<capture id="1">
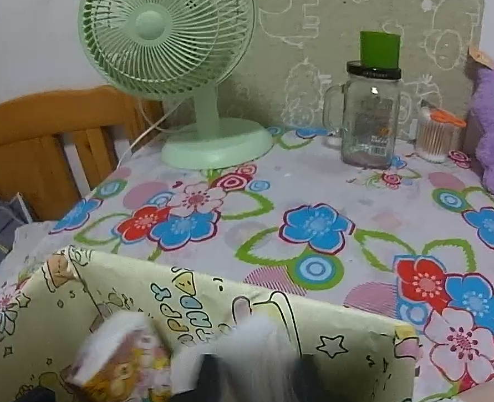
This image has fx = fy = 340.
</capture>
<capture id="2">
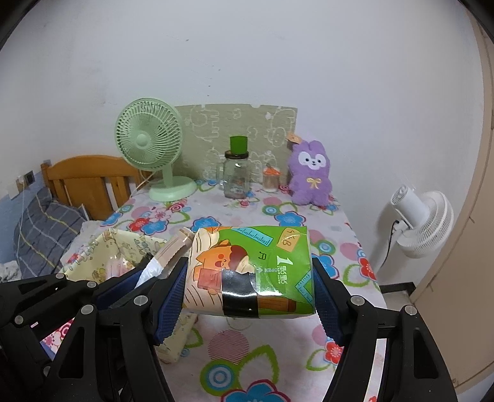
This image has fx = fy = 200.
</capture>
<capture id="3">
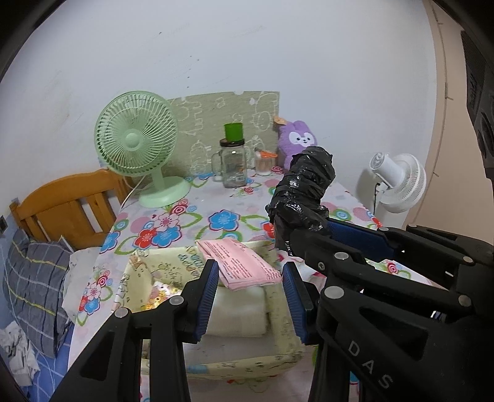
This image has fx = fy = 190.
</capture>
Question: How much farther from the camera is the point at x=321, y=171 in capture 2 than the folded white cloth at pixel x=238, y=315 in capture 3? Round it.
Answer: 35 centimetres

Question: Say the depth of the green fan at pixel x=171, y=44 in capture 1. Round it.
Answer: roughly 35 centimetres

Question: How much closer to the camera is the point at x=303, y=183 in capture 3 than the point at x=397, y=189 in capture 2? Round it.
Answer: 53 centimetres

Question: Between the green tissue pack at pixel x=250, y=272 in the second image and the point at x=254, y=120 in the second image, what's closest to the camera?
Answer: the green tissue pack at pixel x=250, y=272 in the second image

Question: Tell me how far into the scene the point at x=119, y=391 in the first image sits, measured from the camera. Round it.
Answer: roughly 14 centimetres

